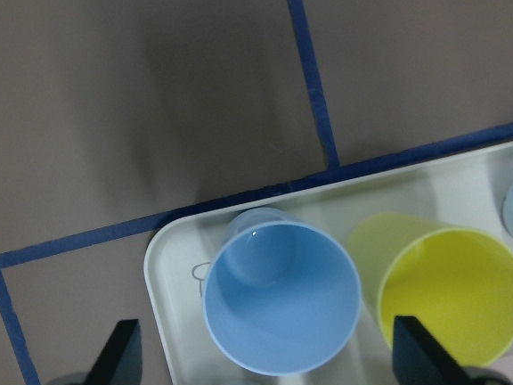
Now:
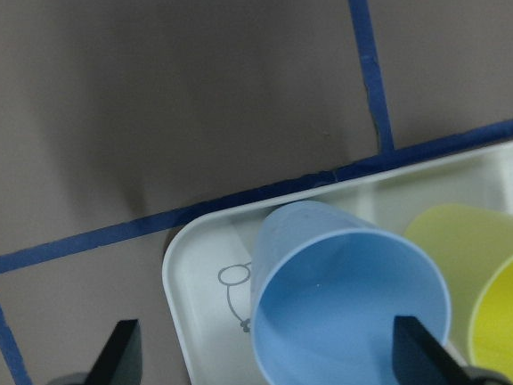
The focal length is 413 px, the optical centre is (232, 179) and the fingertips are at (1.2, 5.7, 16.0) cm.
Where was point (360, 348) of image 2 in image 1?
[301, 330]
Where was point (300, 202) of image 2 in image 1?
[259, 208]
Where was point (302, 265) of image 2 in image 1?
[261, 264]
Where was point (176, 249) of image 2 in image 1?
[156, 247]
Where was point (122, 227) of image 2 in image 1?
[112, 228]
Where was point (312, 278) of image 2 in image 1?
[269, 276]
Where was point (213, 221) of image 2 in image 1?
[187, 224]
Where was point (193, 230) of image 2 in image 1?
[170, 231]
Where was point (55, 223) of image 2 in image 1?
[59, 224]
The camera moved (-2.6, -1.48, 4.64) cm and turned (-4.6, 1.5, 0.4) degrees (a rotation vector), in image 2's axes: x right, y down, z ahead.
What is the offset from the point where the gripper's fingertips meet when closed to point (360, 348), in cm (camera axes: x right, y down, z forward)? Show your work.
In image 1: (301, 330)
Lens distortion: small
Corrected for the turn = (301, 330) rotated by (4.6, -1.5, -0.4) degrees = (289, 292)
Parallax in x = 289 − 360 = -71 px
Pixels from centre = 289 − 232 = 57 px
Depth = (focal length × move right − pixels from centre × move ahead) ÷ parallax = (413 × (-2.6) − 57 × 4.64) ÷ (-71) = (-1073.8 − 264.48) ÷ (-71) = -1338.28 ÷ (-71) = 18.8 cm
Right of the camera = (x − centre x) × depth ÷ focal length = (360 − 232) × 18.8 ÷ 413 = 5.8 cm
Down from the camera = (y − centre y) × depth ÷ focal length = (348 − 179) × 18.8 ÷ 413 = 7.7 cm
From the fingertips = (right, down, depth) − fingertips = (5.8, 7.7, 18.8) − (1.2, 5.7, 16.0) = (4.6, 2.0, 2.8) cm
Between the fingers? no
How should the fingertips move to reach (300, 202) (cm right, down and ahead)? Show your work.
In image 1: (259, 208)
Lens distortion: small
Corrected for the turn = (259, 208) rotated by (4.6, -1.5, -0.4) degrees = (248, 175)
Parallax in x = 248 − 300 = -52 px
Pixels from centre = 248 − 232 = 16 px
Depth = (focal length × move right − pixels from centre × move ahead) ÷ parallax = (413 × (-2.6) − 16 × 4.64) ÷ (-52) = (-1073.8 − 74.24) ÷ (-52) = -1148.04 ÷ (-52) = 22.1 cm
Right of the camera = (x − centre x) × depth ÷ focal length = (300 − 232) × 22.1 ÷ 413 = 3.6 cm
Down from the camera = (y − centre y) × depth ÷ focal length = (202 − 179) × 22.1 ÷ 413 = 1.2 cm
From the fingertips = (right, down, depth) − fingertips = (3.6, 1.2, 22.1) − (1.2, 5.7, 16.0) = (2.4, -4.5, 6.1) cm
Between the fingers? no
